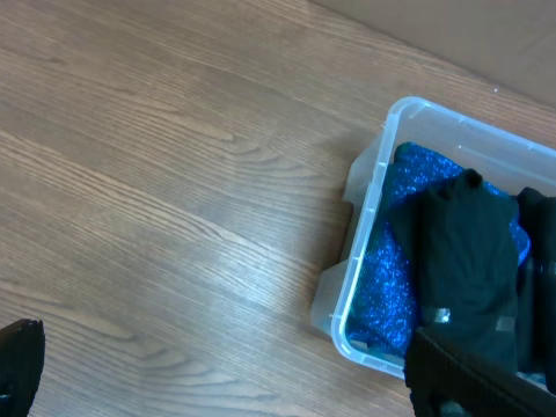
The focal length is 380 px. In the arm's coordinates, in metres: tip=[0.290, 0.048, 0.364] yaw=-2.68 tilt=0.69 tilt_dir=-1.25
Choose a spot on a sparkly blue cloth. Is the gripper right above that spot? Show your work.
Sparkly blue cloth: at (381, 317)
Spot straight below the gripper: (185, 307)
Gap right in the image ≈ 0.183 m
Gap up in the image ≈ -0.006 m
Image right, in the arm's axes = (cos(yaw), sin(yaw)) = (cos(-2.68), sin(-2.68)) = (-0.895, -0.445)
Image up, in the arm's axes = (-sin(yaw), cos(yaw)) = (0.445, -0.895)
Move = gap right * image right + gap up * image up = 0.183 * (-0.895, -0.445) + (-0.006) * (0.445, -0.895) = (-0.166, -0.076) m
New position = tip + move = (0.290, 0.048) + (-0.166, -0.076) = (0.124, -0.028) m
Distance to move = sqrt((-0.166)^2 + (-0.076)^2) = 0.183 m
Lined up (within 0.02 m)? 0.183 >= 0.02, so no
